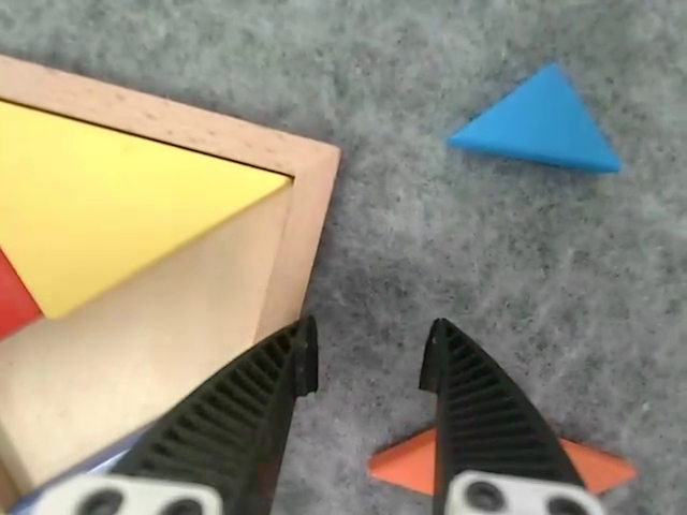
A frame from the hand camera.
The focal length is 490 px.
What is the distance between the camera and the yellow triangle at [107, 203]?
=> Approximately 4.9 in
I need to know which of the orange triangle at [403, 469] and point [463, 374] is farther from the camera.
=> The orange triangle at [403, 469]
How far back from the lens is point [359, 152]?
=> Approximately 5.4 in
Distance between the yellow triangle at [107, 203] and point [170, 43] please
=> Approximately 1.8 in
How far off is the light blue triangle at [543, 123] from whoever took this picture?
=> Approximately 5.1 in
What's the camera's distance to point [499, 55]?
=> Approximately 5.4 in
